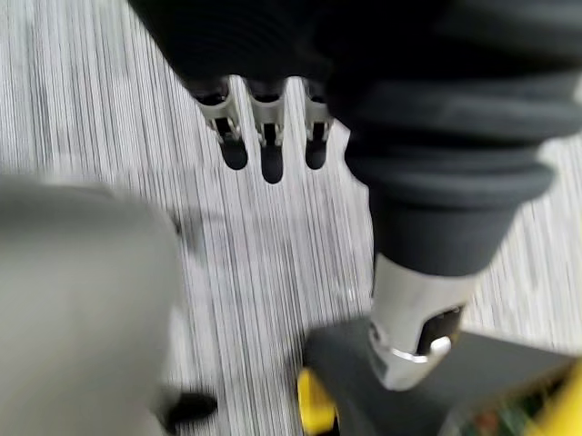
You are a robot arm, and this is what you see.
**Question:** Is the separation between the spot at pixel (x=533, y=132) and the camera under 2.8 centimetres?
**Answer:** Nope.

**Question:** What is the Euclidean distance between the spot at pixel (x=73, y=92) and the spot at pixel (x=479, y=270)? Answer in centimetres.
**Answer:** About 67.4 centimetres.

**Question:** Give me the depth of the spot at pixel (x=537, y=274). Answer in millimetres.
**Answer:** About 913 millimetres.

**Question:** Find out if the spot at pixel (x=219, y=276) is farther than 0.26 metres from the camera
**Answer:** Yep.

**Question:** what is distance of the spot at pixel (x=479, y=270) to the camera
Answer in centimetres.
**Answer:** About 8.7 centimetres.

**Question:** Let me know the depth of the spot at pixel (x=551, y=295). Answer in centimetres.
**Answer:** About 93.2 centimetres.

